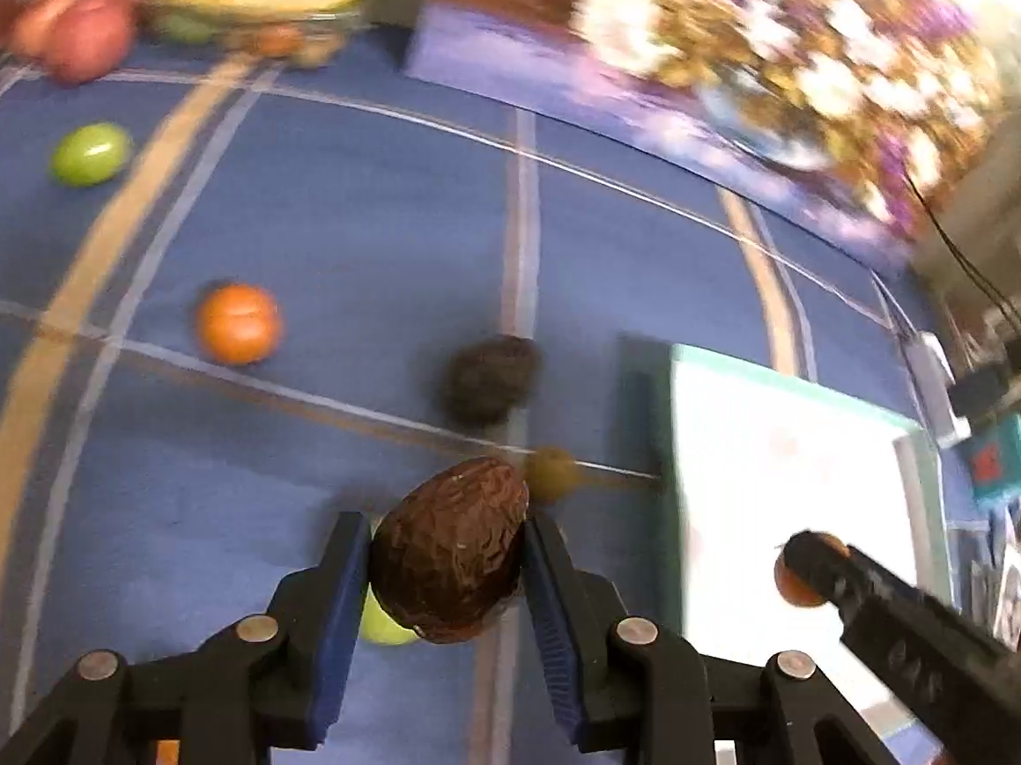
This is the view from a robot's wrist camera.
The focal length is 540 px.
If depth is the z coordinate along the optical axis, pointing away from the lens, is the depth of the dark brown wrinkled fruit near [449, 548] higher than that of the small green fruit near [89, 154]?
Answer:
no
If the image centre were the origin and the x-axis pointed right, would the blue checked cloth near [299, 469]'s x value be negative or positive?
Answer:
negative
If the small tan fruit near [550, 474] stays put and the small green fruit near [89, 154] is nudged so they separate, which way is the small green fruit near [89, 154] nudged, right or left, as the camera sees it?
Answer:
left
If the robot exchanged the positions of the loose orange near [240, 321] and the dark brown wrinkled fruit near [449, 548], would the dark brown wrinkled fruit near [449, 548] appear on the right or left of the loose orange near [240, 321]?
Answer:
left
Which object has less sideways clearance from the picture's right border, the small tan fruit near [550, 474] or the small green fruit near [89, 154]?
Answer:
the small tan fruit
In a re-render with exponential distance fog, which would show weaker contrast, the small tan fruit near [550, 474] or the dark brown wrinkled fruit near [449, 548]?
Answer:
the small tan fruit
